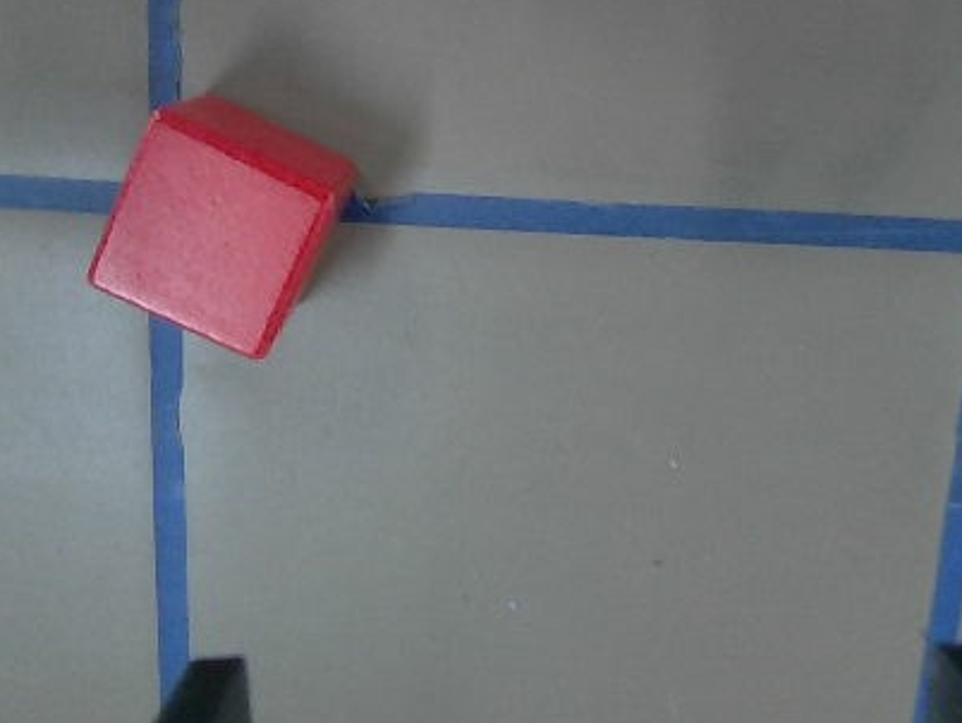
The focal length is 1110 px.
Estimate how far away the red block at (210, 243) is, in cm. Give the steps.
Physical size ≈ 5.9 cm
Edge pixels: (173, 323), (266, 123)
Apparent size = √((266 − 173)² + (323 − 123)²) = 221 px
Depth = focal length × physical size / apparent size = 1110 × 5.9 / 221 = 29.6 cm
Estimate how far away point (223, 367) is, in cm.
33.7
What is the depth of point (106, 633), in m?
0.36
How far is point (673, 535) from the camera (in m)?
0.35
